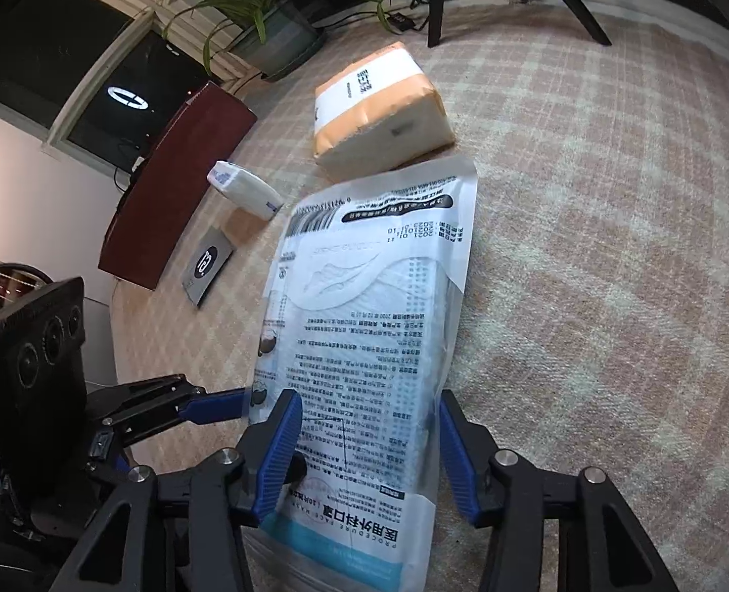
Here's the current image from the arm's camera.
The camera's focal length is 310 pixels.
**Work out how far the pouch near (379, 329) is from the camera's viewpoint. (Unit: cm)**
12.5 centimetres

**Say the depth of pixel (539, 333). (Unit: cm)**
11.4 centimetres

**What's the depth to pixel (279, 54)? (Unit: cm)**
39.4 centimetres

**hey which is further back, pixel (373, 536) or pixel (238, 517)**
pixel (373, 536)

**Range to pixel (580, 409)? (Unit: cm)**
9.4 centimetres

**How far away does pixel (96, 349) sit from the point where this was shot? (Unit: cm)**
56.3 centimetres

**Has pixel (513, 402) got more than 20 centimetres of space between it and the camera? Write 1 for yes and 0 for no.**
0

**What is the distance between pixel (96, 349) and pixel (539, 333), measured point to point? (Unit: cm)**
88.0 centimetres

